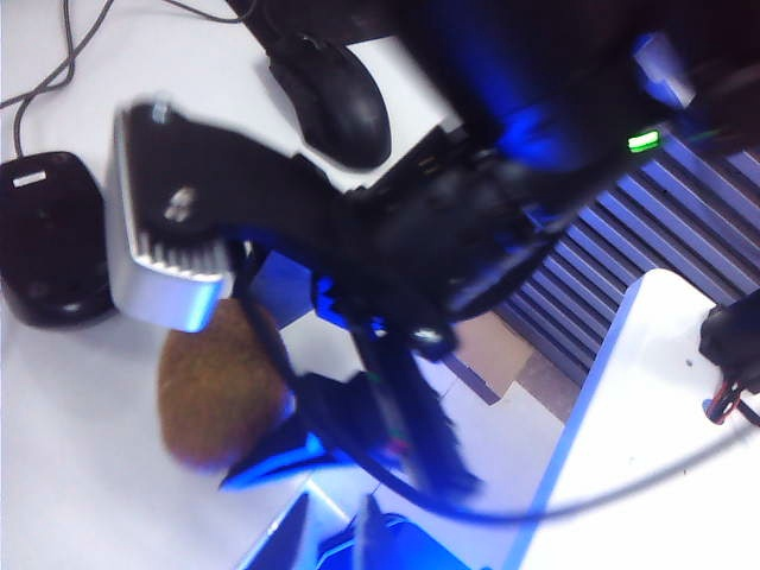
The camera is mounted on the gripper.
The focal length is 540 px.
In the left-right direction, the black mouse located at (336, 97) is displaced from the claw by 3 cm left.
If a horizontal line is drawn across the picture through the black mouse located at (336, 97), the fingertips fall below it.
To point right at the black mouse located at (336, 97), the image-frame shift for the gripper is up.
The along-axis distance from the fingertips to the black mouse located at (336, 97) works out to 31 cm.
